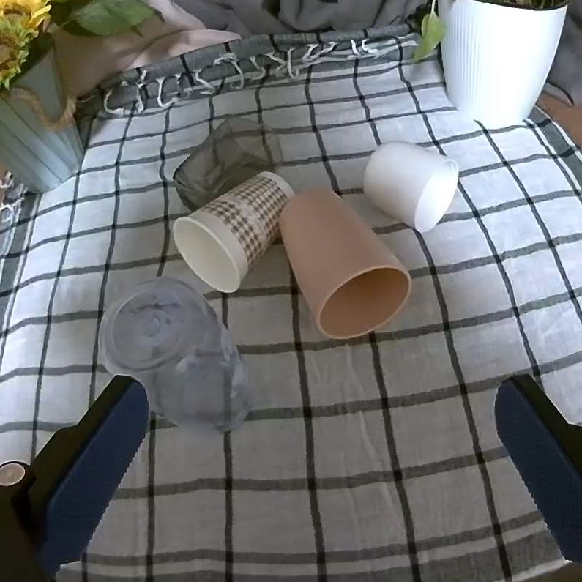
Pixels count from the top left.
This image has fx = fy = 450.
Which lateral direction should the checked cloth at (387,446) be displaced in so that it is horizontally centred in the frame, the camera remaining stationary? left
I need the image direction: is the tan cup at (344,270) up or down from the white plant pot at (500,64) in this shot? down
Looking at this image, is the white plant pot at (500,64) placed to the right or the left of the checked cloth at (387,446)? right
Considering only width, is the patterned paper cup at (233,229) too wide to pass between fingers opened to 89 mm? no
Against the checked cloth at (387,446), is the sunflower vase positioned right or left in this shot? left
